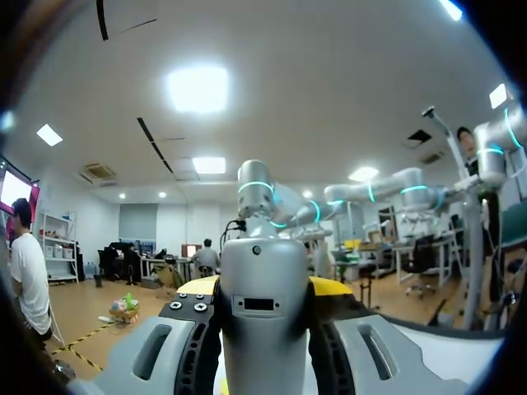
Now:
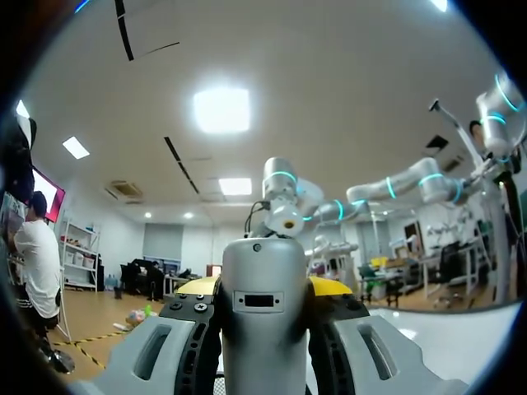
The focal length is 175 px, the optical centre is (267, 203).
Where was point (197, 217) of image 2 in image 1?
[170, 196]
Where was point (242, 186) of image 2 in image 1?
[216, 165]
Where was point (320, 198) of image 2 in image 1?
[297, 206]
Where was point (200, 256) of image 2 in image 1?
[175, 235]
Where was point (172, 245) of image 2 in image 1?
[147, 225]
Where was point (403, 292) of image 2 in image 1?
[376, 276]
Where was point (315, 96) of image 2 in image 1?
[299, 80]
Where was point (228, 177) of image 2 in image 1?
[202, 156]
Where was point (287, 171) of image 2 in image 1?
[264, 180]
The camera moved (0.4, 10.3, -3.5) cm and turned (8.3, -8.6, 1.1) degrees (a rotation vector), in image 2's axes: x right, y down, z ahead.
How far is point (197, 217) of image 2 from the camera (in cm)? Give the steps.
Match in image 1: (170, 196)
Lens distortion: too large to triangulate
Depth ≈ 472.8 cm
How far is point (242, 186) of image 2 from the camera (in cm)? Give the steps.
Match in image 1: (216, 165)
Lens distortion: small
With the camera's turn undone = (216, 165) rotated by (-8.3, 8.6, -1.1) degrees = (244, 192)
Disparity in y = 192 - 186 = 6 px, too small to triangulate
Depth ≈ 345.6 cm
